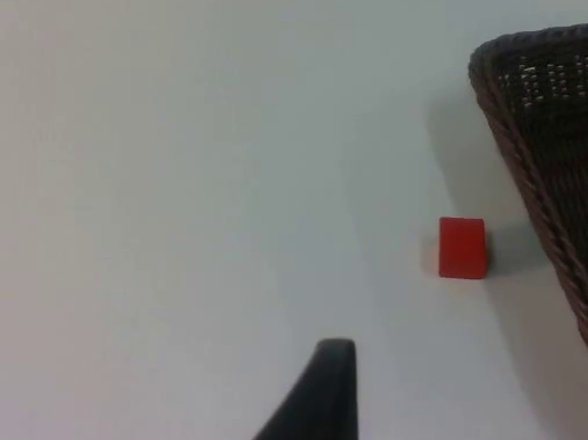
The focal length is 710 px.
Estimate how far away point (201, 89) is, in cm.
58.2
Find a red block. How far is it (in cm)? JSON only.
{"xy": [462, 250], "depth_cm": 44.5}
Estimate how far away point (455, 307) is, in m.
0.448
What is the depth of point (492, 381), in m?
0.415
